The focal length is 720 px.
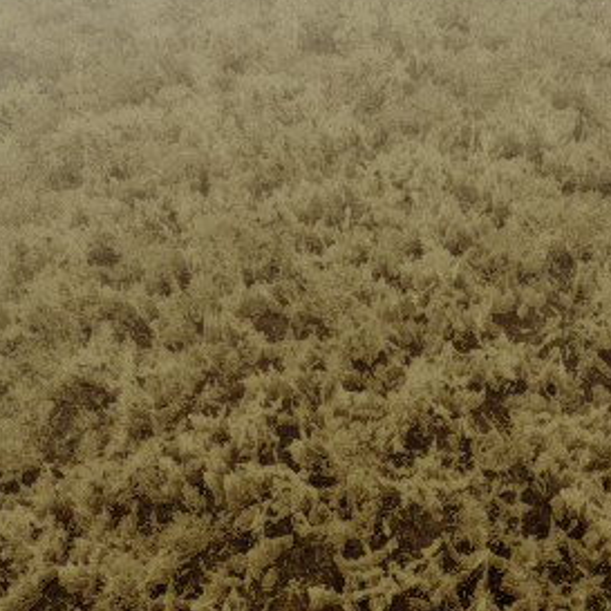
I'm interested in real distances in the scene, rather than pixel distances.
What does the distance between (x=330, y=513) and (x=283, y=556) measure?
433 millimetres

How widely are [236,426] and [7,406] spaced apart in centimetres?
188

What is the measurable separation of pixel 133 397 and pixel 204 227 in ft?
4.93

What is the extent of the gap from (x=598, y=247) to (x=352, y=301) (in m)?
2.17

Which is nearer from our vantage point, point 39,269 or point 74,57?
point 39,269

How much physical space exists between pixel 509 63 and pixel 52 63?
5.33 meters

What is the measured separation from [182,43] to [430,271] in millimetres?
4836

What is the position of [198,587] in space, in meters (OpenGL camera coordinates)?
(-0.66, -1.81, -5.33)

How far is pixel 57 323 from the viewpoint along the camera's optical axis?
627 centimetres

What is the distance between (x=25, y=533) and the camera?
5432 mm

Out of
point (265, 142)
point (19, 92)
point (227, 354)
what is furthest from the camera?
point (19, 92)

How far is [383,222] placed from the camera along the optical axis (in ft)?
21.4

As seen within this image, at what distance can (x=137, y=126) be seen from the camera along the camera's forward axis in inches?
304

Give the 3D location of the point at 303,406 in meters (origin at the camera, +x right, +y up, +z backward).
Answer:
(0.02, -0.70, -5.55)

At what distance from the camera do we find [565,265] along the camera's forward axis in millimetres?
6145

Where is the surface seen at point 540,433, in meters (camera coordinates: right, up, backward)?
(1.62, -0.85, -4.92)

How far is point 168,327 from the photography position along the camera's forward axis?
20.3 ft

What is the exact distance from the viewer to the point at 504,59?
7.43 metres

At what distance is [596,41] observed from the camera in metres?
6.98

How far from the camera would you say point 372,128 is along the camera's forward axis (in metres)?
7.47

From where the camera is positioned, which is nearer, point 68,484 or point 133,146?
point 68,484

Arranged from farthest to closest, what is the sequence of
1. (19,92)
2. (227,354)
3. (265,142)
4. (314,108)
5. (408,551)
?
1. (19,92)
2. (314,108)
3. (265,142)
4. (227,354)
5. (408,551)

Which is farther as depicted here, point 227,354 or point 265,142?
point 265,142
